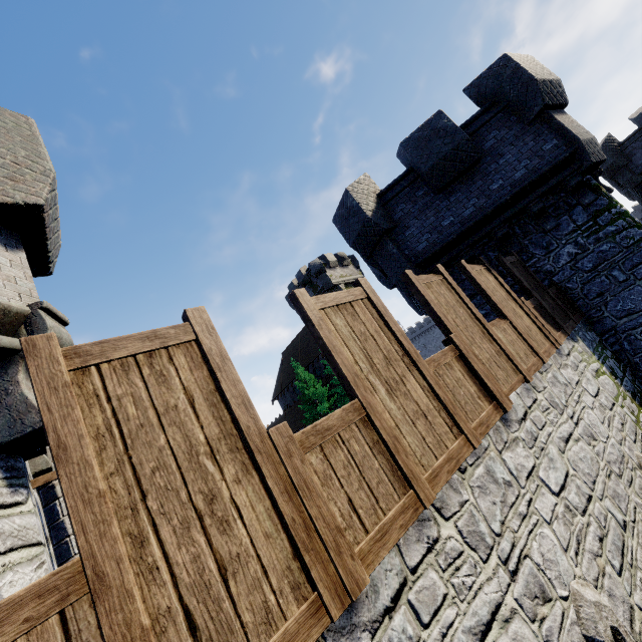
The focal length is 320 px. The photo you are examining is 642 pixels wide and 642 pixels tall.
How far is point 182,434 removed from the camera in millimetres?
2008

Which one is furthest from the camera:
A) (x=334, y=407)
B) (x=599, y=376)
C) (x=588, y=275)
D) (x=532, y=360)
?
(x=334, y=407)

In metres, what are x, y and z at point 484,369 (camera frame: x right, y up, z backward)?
(2.08, -0.62, -4.11)

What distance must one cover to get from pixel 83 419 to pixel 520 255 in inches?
388

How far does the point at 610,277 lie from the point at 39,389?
10.7 metres

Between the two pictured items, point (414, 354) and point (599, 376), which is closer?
point (414, 354)

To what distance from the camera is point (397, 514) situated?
2424mm

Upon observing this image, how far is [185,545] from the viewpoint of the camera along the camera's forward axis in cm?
172

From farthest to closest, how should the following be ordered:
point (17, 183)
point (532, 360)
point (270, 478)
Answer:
1. point (532, 360)
2. point (17, 183)
3. point (270, 478)

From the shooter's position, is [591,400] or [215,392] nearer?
[215,392]

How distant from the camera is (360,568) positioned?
2023mm

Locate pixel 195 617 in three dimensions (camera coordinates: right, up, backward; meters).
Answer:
(-0.62, -1.46, -1.58)

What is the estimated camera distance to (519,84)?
829 cm

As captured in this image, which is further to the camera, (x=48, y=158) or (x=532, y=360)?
(x=532, y=360)

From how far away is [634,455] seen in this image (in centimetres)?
508

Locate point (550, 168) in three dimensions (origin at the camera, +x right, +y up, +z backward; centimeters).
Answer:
(580, 387, -812)

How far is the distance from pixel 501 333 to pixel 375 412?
3354mm

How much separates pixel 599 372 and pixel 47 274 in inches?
389

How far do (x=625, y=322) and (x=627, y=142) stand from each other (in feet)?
64.4

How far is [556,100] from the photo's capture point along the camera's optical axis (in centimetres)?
828

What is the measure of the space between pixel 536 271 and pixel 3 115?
1088 centimetres

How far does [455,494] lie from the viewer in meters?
2.85

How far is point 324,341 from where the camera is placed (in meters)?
3.02
